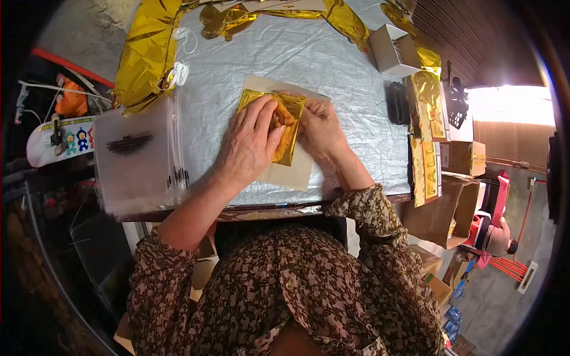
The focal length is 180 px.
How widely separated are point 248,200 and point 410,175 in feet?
1.340

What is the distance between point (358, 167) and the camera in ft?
0.922

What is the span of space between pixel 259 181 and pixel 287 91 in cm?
17.4

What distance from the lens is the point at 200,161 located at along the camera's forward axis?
12.40 inches

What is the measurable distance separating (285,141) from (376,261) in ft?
0.884

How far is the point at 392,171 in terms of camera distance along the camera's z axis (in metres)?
0.392

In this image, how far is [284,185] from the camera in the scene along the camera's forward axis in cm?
34.7

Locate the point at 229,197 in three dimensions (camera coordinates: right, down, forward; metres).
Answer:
(-0.084, 0.034, 0.293)

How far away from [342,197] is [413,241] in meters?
1.905

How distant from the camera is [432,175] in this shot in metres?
0.404

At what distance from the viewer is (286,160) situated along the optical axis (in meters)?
0.324

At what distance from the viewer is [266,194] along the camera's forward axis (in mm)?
340

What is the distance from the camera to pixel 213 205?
0.277m

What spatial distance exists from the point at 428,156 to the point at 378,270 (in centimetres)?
37.4

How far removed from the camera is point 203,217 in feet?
0.885

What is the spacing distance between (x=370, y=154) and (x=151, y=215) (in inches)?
18.86

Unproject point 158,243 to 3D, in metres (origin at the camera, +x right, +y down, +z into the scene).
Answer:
(-0.195, 0.105, 0.230)

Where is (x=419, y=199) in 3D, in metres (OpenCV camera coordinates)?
(0.377, 0.060, 0.393)
